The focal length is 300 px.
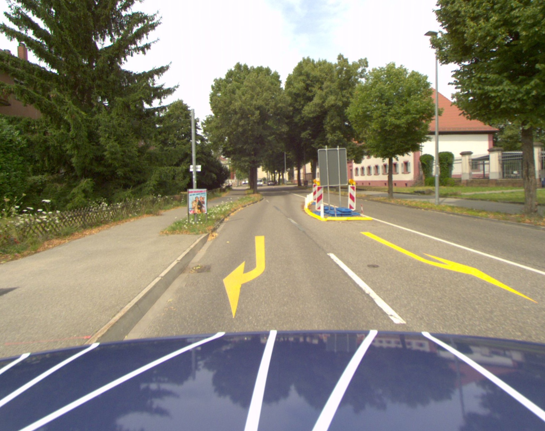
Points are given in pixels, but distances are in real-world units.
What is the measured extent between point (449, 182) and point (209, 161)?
28942mm

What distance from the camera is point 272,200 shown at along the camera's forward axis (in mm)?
24007

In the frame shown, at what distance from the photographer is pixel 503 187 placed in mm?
24977

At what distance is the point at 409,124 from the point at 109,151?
16.4m

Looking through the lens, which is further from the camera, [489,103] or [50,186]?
[50,186]

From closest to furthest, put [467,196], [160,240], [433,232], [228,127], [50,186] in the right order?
[160,240], [433,232], [50,186], [467,196], [228,127]

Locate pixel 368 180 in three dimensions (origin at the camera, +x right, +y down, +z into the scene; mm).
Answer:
(17313, -6312, 52833)

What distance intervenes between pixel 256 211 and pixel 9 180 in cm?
1061

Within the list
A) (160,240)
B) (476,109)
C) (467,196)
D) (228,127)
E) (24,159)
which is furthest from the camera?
(228,127)

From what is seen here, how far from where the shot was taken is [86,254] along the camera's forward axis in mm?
6943

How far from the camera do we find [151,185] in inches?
634

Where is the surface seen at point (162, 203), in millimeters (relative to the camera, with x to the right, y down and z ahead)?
(-5627, -653, 15197)

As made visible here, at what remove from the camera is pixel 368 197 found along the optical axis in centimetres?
2293

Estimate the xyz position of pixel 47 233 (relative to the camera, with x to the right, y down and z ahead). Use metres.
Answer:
(-6.76, 0.51, 9.06)

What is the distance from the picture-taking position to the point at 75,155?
13823 millimetres

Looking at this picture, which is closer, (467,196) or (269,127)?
(467,196)

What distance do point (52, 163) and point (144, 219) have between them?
21.6ft

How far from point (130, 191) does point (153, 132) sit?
3688mm

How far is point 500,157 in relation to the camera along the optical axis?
25332 mm

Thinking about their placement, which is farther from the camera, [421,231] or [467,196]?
[467,196]

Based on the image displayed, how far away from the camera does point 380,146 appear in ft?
63.8

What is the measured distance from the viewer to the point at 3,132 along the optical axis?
12101mm

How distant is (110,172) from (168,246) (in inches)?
409
